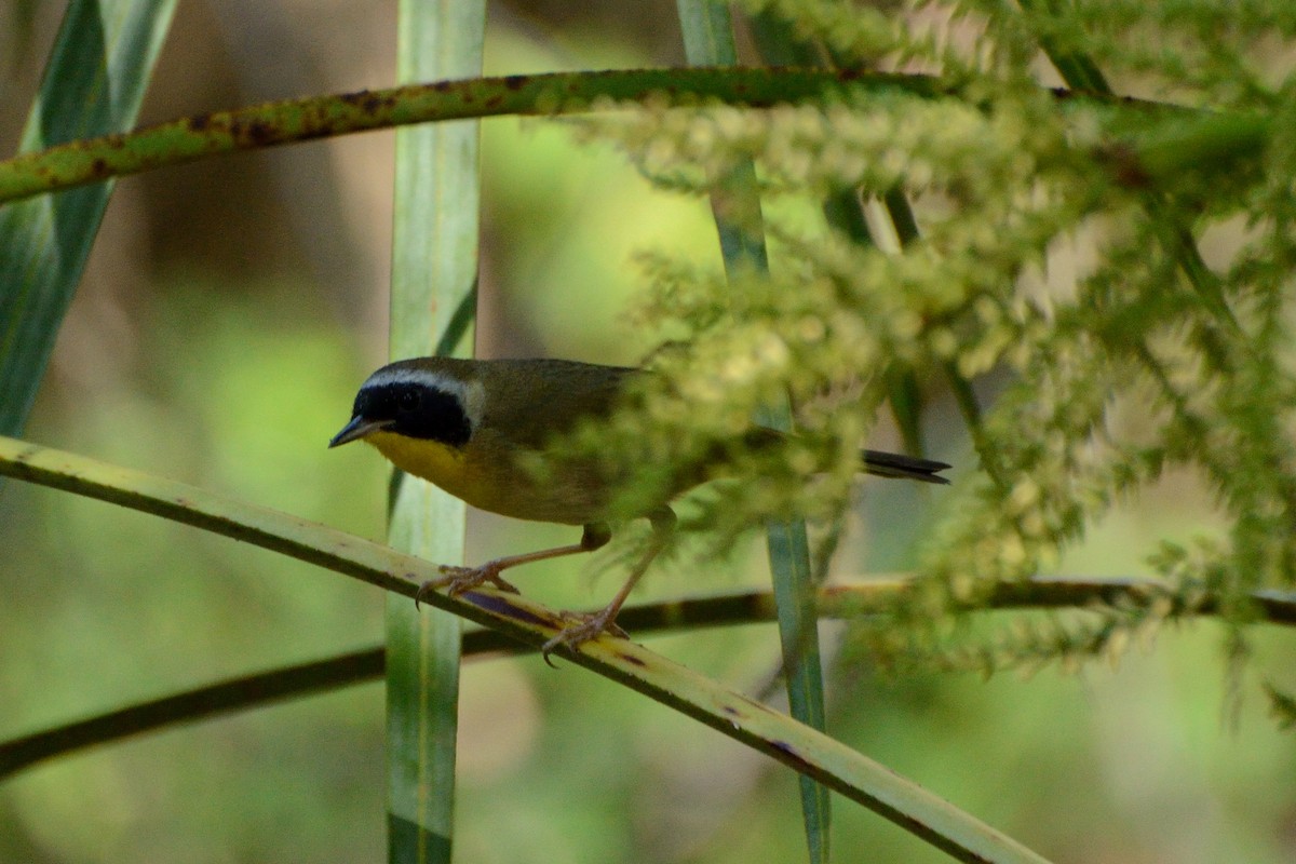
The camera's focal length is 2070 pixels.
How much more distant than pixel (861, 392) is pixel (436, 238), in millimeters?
103 millimetres

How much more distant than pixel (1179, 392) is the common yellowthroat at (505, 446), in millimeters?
196 millimetres

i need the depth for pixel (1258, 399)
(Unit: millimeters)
204 millimetres

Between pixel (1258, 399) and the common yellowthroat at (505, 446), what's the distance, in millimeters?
223 millimetres

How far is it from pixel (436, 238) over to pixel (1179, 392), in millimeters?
129 millimetres

